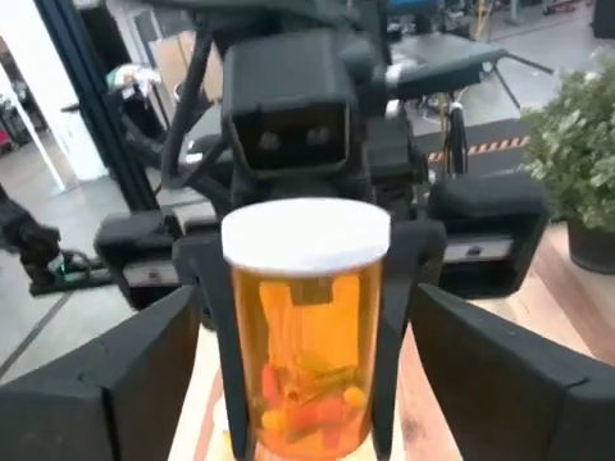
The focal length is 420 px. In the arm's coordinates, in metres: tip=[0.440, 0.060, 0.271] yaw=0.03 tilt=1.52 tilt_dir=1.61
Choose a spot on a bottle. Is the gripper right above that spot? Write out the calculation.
Bottle: at (305, 338)
Going straight down, the gripper lands at: (307, 303)
Error right in the picture ≈ -0.003 m
Error up in the picture ≈ -0.004 m
Picture right, in the arm's axes = (cos(yaw), sin(yaw)) = (cos(0.03), sin(0.03)) = (1.000, 0.030)
Picture up, in the arm's axes = (-sin(yaw), cos(yaw)) = (-0.030, 1.000)
Move = error right × picture right + error up × picture up = -0.003 × (1.000, 0.030) + (-0.004) × (-0.030, 1.000) = (-0.003, -0.004) m
Target = tip + move = (0.440, 0.060) + (-0.003, -0.004) = (0.437, 0.056) m
Length of the move = √((-0.003)² + (-0.004)²) = 0.005 m
Lined up (within 0.02 m)? 0.005 < 0.02, so yes
